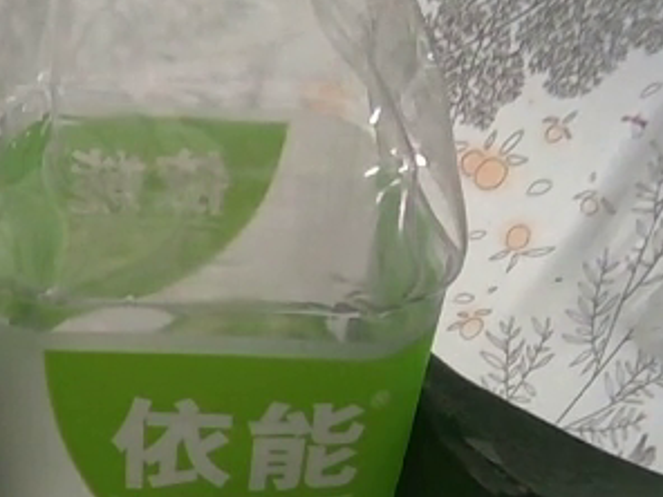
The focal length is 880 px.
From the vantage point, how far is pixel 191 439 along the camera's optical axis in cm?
9.1

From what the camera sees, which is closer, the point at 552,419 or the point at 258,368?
the point at 258,368

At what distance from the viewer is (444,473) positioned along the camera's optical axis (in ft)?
0.301

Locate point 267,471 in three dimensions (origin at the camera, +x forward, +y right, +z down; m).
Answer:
(0.095, -0.007, 0.024)

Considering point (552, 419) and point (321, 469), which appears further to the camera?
point (552, 419)

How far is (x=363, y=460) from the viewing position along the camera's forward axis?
9.8 centimetres

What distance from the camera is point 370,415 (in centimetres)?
9.5

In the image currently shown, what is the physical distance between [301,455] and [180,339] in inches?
0.77

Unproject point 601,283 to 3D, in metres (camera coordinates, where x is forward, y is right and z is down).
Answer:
(0.319, 0.090, 0.011)

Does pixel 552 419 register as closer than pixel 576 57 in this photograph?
No

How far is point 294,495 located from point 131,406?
21 millimetres

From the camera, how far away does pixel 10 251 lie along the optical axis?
3.30 inches

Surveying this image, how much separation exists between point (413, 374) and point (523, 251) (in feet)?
0.708

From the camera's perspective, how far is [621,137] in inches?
12.10

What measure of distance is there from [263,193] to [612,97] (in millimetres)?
242

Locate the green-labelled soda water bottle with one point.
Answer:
(189, 345)

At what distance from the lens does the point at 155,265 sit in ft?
0.275

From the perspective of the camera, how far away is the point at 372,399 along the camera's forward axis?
9.4 centimetres
